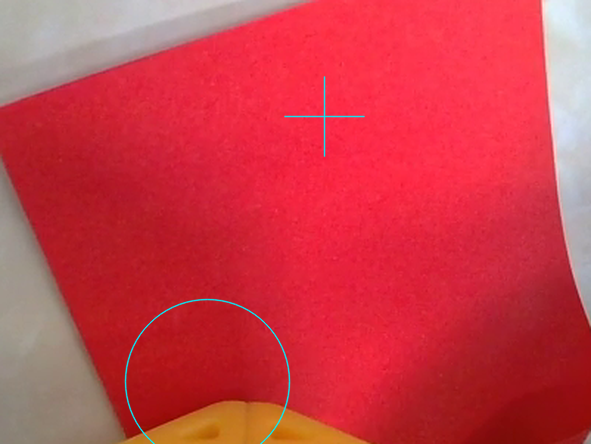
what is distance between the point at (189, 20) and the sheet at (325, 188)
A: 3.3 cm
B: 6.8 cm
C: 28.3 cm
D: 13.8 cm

A: 3.3 cm

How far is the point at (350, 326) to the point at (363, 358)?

0.7 cm

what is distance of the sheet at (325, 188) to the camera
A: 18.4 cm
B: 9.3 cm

B: 9.3 cm

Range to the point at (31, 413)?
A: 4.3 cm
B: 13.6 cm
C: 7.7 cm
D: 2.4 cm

C: 7.7 cm

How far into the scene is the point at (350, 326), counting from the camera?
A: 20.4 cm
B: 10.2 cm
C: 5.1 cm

B: 10.2 cm

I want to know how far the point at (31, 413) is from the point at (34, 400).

0.2 cm

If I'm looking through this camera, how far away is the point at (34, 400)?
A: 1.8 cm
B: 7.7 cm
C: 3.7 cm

B: 7.7 cm

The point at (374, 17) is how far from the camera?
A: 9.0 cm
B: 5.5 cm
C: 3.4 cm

A: 9.0 cm

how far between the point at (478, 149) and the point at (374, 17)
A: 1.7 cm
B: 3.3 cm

B: 3.3 cm

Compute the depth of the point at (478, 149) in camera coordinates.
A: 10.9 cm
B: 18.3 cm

A: 10.9 cm

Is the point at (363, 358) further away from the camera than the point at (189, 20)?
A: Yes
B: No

A: Yes

